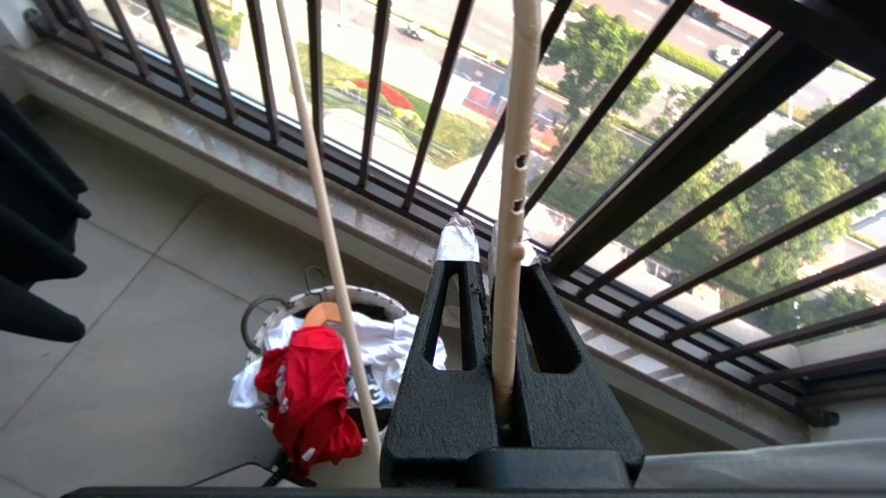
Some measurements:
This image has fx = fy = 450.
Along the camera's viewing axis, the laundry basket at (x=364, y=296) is 105 cm out.
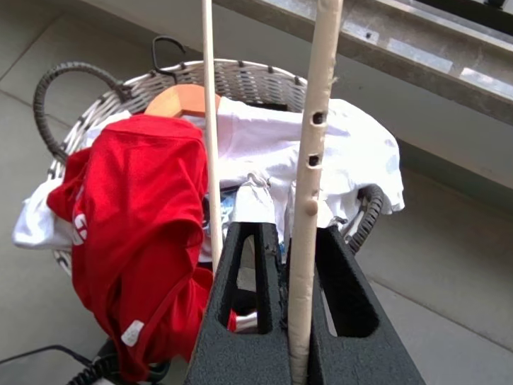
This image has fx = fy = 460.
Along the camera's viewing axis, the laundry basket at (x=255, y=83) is 61 cm out.
